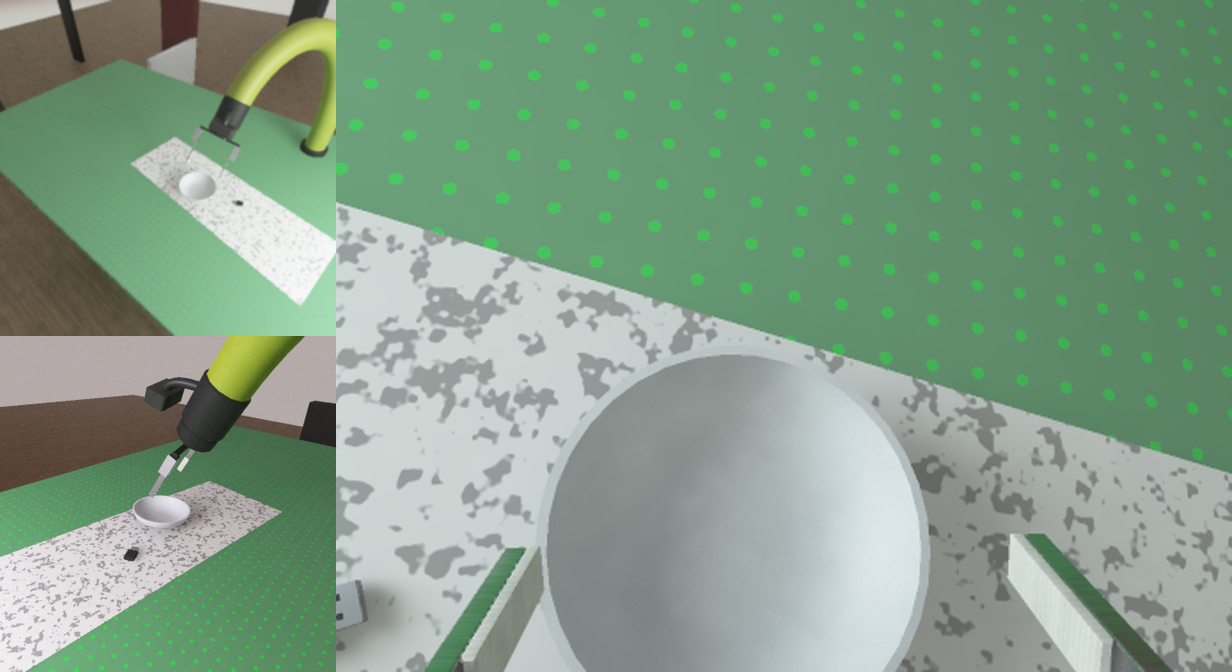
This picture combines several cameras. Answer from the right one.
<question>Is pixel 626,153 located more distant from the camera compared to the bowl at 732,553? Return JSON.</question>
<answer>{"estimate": true}</answer>
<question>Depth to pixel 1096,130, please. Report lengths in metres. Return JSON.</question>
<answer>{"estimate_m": 0.326}</answer>
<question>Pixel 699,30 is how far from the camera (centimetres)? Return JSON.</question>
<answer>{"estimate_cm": 29.4}</answer>
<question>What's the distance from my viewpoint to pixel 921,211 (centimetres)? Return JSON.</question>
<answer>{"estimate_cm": 28.9}</answer>
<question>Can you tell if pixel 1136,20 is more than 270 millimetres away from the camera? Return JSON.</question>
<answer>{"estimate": true}</answer>
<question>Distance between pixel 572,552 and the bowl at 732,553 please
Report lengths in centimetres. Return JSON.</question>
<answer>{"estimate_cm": 5.1}</answer>
